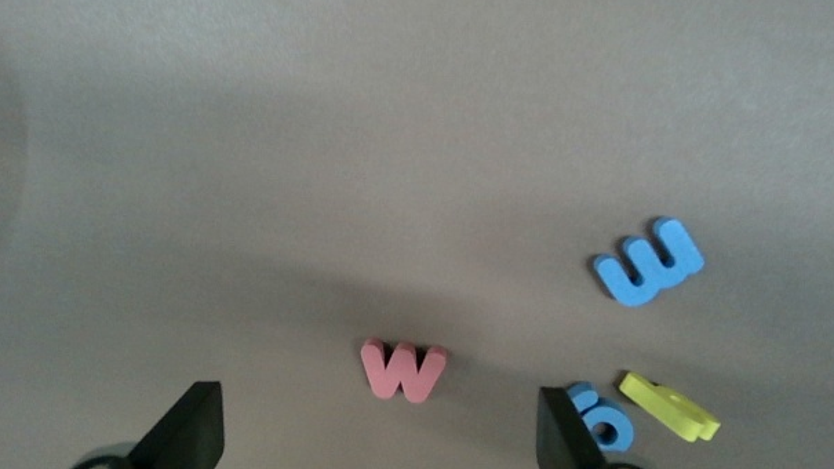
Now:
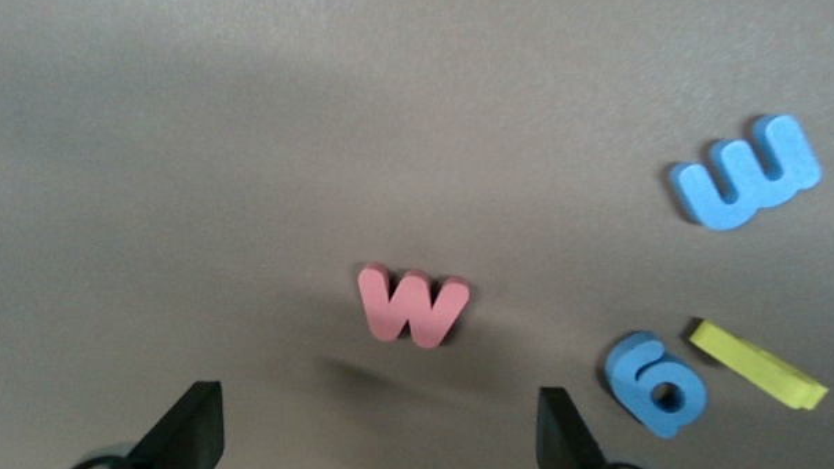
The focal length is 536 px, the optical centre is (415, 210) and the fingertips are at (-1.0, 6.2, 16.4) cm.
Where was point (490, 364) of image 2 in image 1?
[466, 413]
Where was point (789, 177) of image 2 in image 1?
[680, 265]
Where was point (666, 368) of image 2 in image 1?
[601, 411]
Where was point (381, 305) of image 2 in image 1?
[379, 372]
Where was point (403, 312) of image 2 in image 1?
[396, 376]
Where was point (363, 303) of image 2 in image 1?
[365, 370]
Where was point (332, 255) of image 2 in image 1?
[339, 332]
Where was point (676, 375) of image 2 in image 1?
[609, 416]
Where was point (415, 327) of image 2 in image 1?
[406, 387]
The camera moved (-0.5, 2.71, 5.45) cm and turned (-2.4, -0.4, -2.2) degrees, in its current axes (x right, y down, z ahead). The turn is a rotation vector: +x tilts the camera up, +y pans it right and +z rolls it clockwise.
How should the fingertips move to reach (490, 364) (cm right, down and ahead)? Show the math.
Match in image 1: (466, 413)
Lens distortion: small
Corrected for the turn = (466, 413) rotated by (2.4, 0.4, 2.2) degrees = (462, 390)
Shift in x = 462 − 490 = -28 px
Pixels from centre = 462 − 415 = 47 px
Depth = (focal length × move right − pixels from centre × move ahead) / shift = (536 × (-0.5) − 47 × 5.45) / (-28) = (-268 − 256.15) / (-28) = -524.15 / (-28) = 18.7 cm
Right of the camera = (x − centre x) × depth / focal length = (490 − 415) × 18.7 / 536 = 2.6 cm
Down from the camera = (y − centre y) × depth / focal length = (364 − 210) × 18.7 / 536 = 5.4 cm
From the fingertips = (right, down, depth) − fingertips = (2.6, 5.4, 18.7) − (-1.0, 6.2, 16.4) = (3.6, -0.8, 2.3) cm
If I closed now, would that point be between the fingertips? no
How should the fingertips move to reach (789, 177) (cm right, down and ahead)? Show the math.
Match in image 1: (680, 265)
Lens distortion: small
Corrected for the turn = (680, 265) rotated by (2.4, 0.4, 2.2) degrees = (682, 253)
Shift in x = 682 − 789 = -107 px
Pixels from centre = 682 − 415 = 267 px
Depth = (focal length × move right − pixels from centre × move ahead) / shift = (536 × (-0.5) − 267 × 5.45) / (-107) = (-268 − 1455.15) / (-107) = -1723.15 / (-107) = 16.1 cm
Right of the camera = (x − centre x) × depth / focal length = (789 − 415) × 16.1 / 536 = 11.2 cm
Down from the camera = (y − centre y) × depth / focal length = (177 − 210) × 16.1 / 536 = -1.0 cm
From the fingertips = (right, down, depth) − fingertips = (11.2, -1.0, 16.1) − (-1.0, 6.2, 16.4) = (12.2, -7.2, -0.3) cm
If I closed now, would that point be between the fingertips? no
